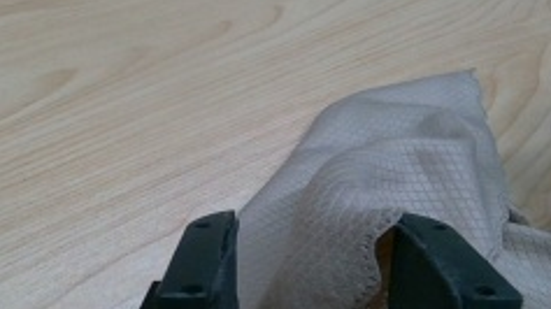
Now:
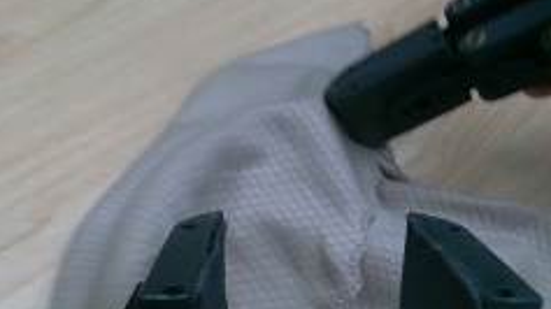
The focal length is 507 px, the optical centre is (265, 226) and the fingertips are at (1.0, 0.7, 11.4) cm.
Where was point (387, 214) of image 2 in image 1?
[507, 254]
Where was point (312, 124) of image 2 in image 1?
[449, 160]
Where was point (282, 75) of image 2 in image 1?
[407, 113]
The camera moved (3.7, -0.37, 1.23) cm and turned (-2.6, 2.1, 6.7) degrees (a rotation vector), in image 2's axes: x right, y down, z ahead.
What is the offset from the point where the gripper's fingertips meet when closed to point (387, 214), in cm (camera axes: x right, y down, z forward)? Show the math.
Match in image 1: (507, 254)
Lens distortion: small
With the camera's turn undone = (507, 254) rotated by (2.6, -2.1, -6.7) degrees = (485, 204)
Parallax in x = 485 − 387 = 98 px
Pixels from centre = 485 − 265 = 220 px
Depth = (focal length × move right − pixels from centre × move ahead) ÷ parallax = (507 × 3.7 − 220 × 1.23) ÷ 98 = (1875.9 − 270.6) ÷ 98 = 1605.3 ÷ 98 = 16.4 cm
Right of the camera = (x − centre x) × depth ÷ focal length = (387 − 265) × 16.4 ÷ 507 = 3.9 cm
Down from the camera = (y − centre y) × depth ÷ focal length = (214 − 226) × 16.4 ÷ 507 = -0.4 cm
Offset = (right, down, depth) − fingertips = (3.9, -0.4, 16.4) − (1.0, 0.7, 11.4) = (2.9, -1.1, 5.0) cm
Between the fingers? no
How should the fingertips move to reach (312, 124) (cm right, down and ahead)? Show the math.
Match in image 1: (449, 160)
Lens distortion: small
With the camera's turn undone = (449, 160) rotated by (2.6, -2.1, -6.7) degrees = (419, 118)
Parallax in x = 419 − 312 = 107 px
Pixels from centre = 419 − 265 = 154 px
Depth = (focal length × move right − pixels from centre × move ahead) ÷ parallax = (507 × 3.7 − 154 × 1.23) ÷ 107 = (1875.9 − 189.42) ÷ 107 = 1686.48 ÷ 107 = 15.8 cm
Right of the camera = (x − centre x) × depth ÷ focal length = (312 − 265) × 15.8 ÷ 507 = 1.5 cm
Down from the camera = (y − centre y) × depth ÷ focal length = (124 − 226) × 15.8 ÷ 507 = -3.2 cm
Offset = (right, down, depth) − fingertips = (1.5, -3.2, 15.8) − (1.0, 0.7, 11.4) = (0.5, -3.9, 4.4) cm
Between the fingers? no
